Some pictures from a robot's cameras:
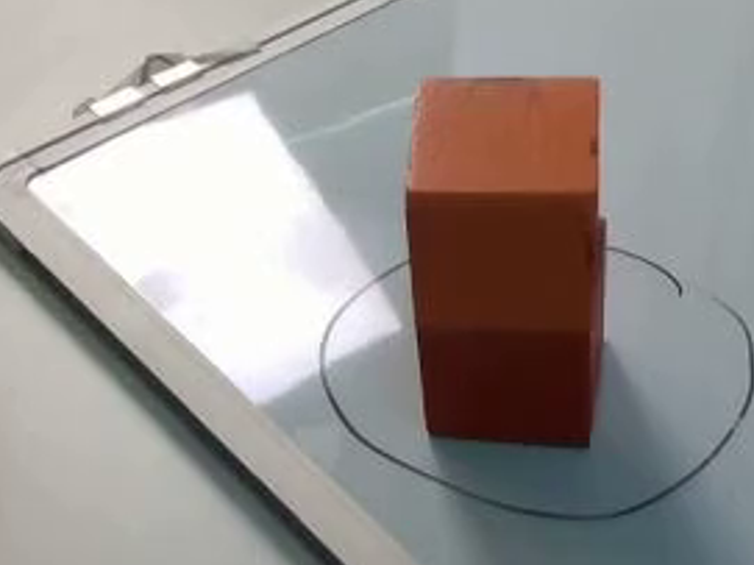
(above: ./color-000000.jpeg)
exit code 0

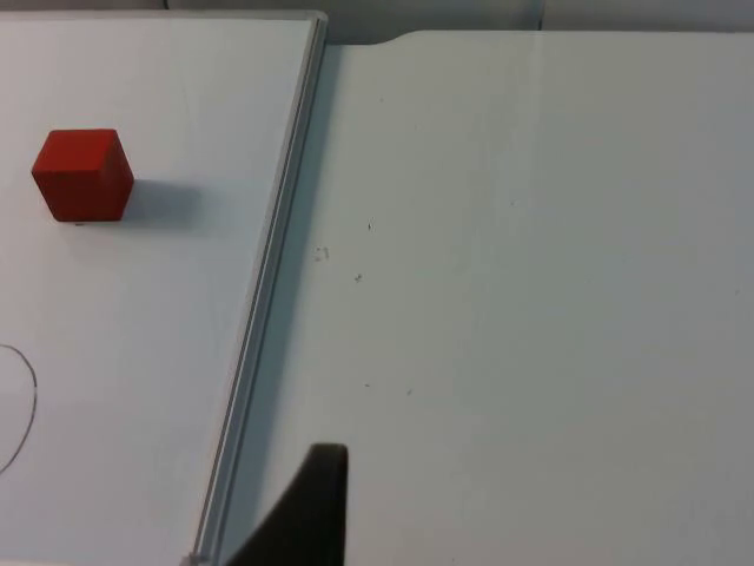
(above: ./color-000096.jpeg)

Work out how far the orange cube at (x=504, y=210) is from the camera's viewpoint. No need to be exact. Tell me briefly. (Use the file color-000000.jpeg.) About 44 cm from the camera.
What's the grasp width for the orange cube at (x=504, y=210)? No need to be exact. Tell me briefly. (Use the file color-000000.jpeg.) Probably around 5 cm.
